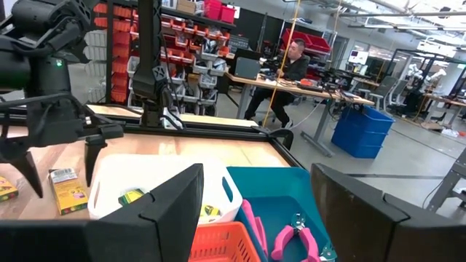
one word, left or right: which side of the yellow box at (68, 190) is the orange tray at (222, 243) on in the picture?

Right.

Image-space vertical direction needed to move the orange tray at (222, 243) onto the yellow box at (68, 190): up or down?

Up.

Would advancing the gripper 33 cm along its pointing direction leave the fingertips short of the point level with the orange tray at (222, 243)? (yes/no)

No.

